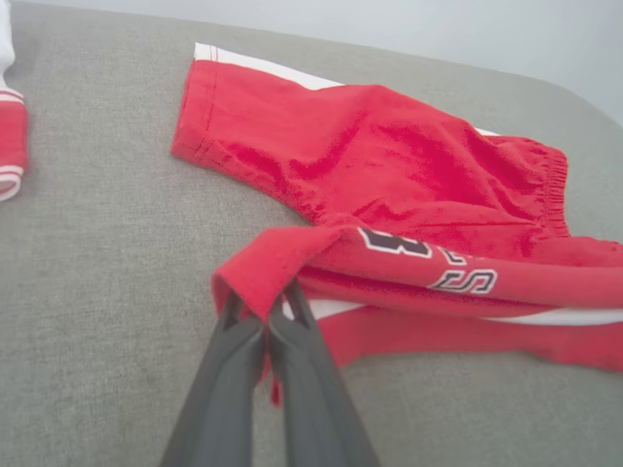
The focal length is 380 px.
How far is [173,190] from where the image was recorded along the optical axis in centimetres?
21.1

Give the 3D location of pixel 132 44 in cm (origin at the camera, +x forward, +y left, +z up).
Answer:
(30.0, 14.7, 15.6)

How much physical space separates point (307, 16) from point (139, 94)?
0.43 metres

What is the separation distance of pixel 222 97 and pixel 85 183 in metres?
0.12

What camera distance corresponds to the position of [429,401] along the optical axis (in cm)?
19.9

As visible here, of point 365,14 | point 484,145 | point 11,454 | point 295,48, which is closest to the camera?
point 11,454

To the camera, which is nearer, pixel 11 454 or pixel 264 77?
pixel 11 454

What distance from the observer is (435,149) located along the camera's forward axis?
11.32 inches

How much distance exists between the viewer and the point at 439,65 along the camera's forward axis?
501mm

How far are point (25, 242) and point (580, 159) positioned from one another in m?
0.52

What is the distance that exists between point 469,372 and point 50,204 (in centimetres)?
24.0

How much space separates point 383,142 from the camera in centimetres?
28.9

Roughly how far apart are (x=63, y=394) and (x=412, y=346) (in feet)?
0.54

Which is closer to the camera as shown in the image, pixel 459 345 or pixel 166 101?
pixel 459 345

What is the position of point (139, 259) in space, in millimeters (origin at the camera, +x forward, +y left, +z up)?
(179, 84, -13)

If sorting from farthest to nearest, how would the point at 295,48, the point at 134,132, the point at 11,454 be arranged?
the point at 295,48, the point at 134,132, the point at 11,454

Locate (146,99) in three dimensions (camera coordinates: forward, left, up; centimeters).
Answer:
(25.4, 11.4, 9.3)

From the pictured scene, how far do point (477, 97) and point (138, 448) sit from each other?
481mm

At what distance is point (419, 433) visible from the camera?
18.8 cm

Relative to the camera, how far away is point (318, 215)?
8.87 inches

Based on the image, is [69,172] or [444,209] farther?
[444,209]

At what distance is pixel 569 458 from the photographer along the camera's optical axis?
217 millimetres

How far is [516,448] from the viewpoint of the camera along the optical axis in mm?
207
